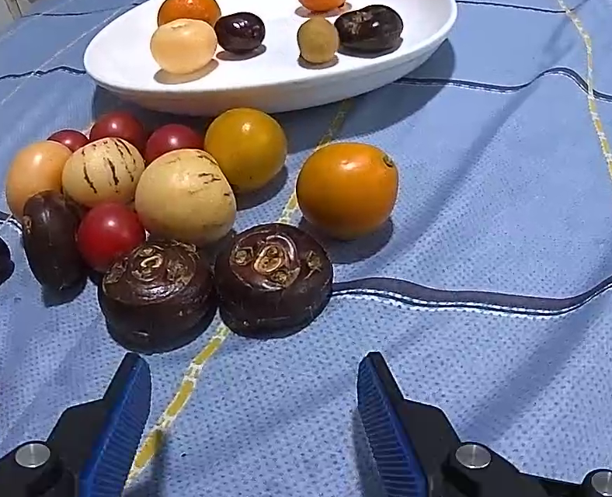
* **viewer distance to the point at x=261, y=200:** 0.215 m
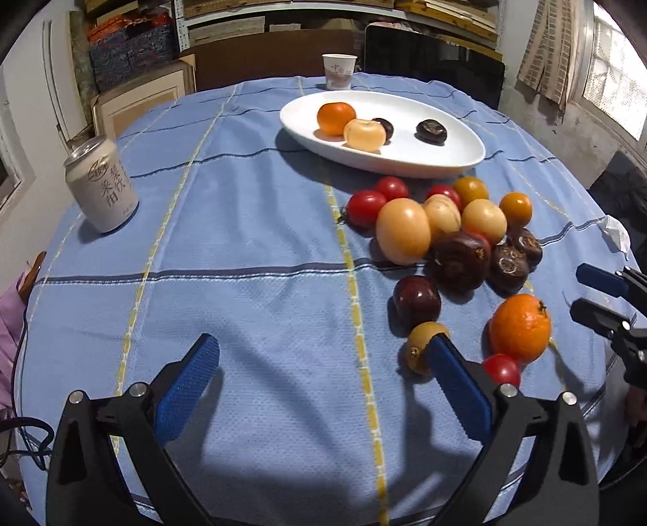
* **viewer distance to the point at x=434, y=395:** 0.119 m
